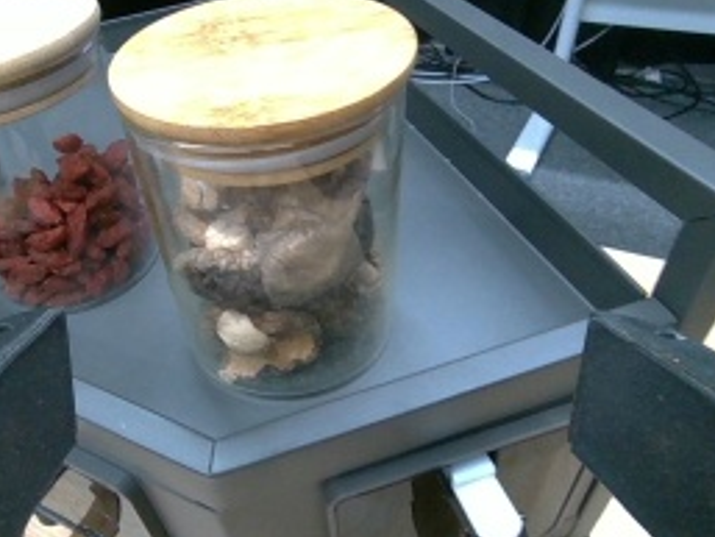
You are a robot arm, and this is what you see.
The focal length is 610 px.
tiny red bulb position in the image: Not in the image
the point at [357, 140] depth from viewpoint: 0.123 meters
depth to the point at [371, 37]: 0.135 meters
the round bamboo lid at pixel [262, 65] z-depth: 0.127 meters
